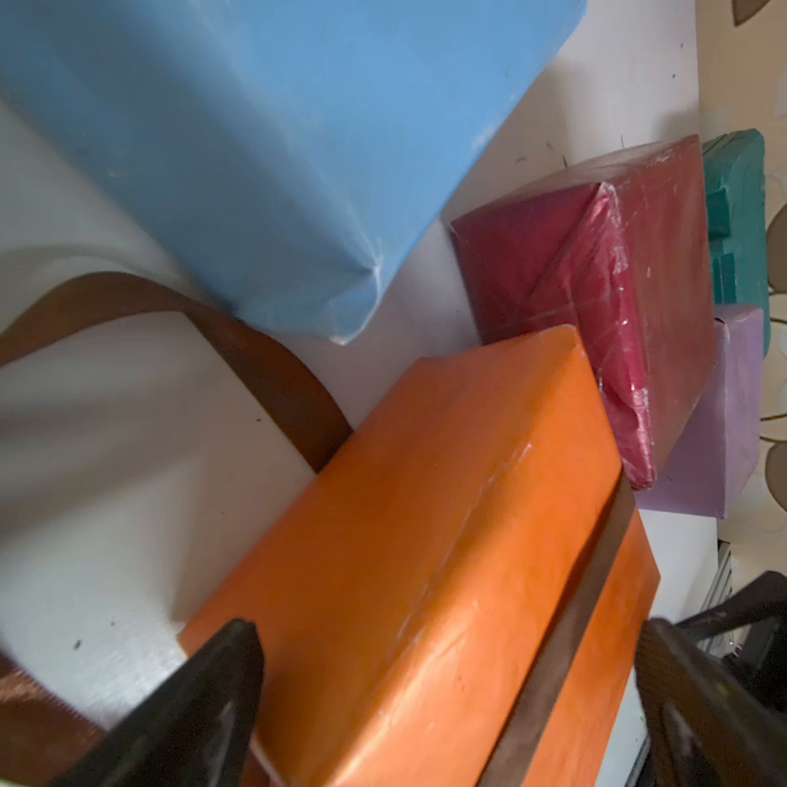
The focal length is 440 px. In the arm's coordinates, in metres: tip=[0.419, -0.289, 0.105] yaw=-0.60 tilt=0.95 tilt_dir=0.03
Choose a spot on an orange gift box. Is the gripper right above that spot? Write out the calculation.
Orange gift box: pixel (444, 591)
Where the gripper would land: (445, 638)
Error right in the picture ≈ 0.000 m
Error up in the picture ≈ 0.009 m
Picture right, in the arm's axes = (cos(yaw), sin(yaw)) = (cos(-0.60), sin(-0.60)) = (0.825, -0.565)
Picture up, in the arm's axes = (-sin(yaw), cos(yaw)) = (0.565, 0.825)
Move = error right × picture right + error up × picture up = 0.000 × (0.825, -0.565) + 0.009 × (0.565, 0.825) = (0.005, 0.007) m
Goal = tip + move = (0.419, -0.289) + (0.005, 0.007) = (0.424, -0.282) m
Length of the move = √(0.005² + 0.007²) = 0.009 m
Lined up (within 0.02 m)? 0.009 < 0.02, so yes
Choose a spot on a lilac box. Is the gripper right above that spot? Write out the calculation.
Lilac box: pixel (711, 463)
Where the gripper would land: (445, 638)
Error right in the picture ≈ 0.268 m
Error up in the picture ≈ 0.010 m
Picture right, in the arm's axes = (cos(yaw), sin(yaw)) = (cos(-0.60), sin(-0.60)) = (0.825, -0.565)
Picture up, in the arm's axes = (-sin(yaw), cos(yaw)) = (0.565, 0.825)
Move = error right × picture right + error up × picture up = 0.268 × (0.825, -0.565) + 0.010 × (0.565, 0.825) = (0.227, -0.143) m
Goal = tip + move = (0.419, -0.289) + (0.227, -0.143) = (0.646, -0.432) m
Length of the move = √(0.227² + (-0.143)²) = 0.268 m
Lined up (within 0.02 m)? 0.268 ≥ 0.02, so no
